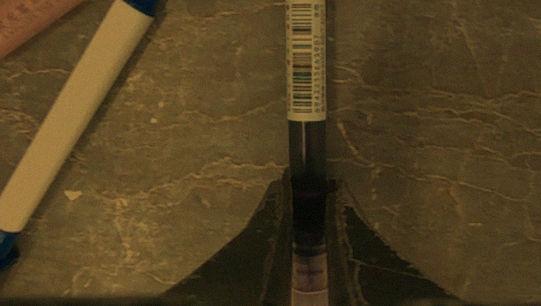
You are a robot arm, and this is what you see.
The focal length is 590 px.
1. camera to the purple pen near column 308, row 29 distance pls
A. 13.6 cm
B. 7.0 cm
A
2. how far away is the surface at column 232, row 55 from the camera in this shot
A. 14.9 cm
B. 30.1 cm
A
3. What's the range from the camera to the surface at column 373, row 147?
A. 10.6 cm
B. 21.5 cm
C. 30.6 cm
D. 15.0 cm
D
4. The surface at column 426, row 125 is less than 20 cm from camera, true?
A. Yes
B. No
A
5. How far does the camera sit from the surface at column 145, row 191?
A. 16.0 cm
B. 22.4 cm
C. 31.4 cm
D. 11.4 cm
A
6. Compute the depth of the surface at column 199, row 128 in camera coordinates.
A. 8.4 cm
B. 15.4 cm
B
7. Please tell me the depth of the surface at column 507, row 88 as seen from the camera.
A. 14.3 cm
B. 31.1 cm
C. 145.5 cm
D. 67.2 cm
A
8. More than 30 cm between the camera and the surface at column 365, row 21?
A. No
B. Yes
A
